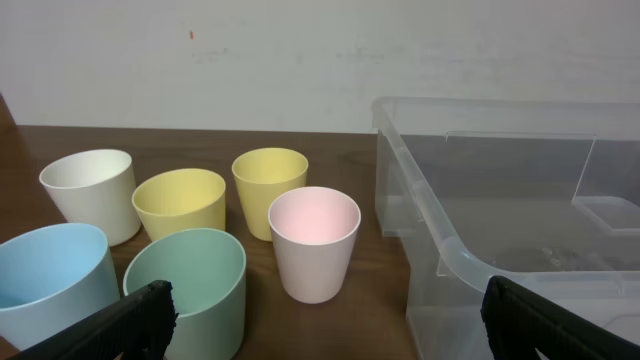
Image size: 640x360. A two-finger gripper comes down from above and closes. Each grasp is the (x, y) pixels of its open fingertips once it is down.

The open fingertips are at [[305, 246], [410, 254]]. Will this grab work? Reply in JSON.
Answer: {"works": false, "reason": "blocked"}

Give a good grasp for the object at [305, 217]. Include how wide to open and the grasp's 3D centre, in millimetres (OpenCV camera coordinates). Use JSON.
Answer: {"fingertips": [[261, 235], [367, 236]], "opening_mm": 90, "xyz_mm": [-6, 47, 277]}

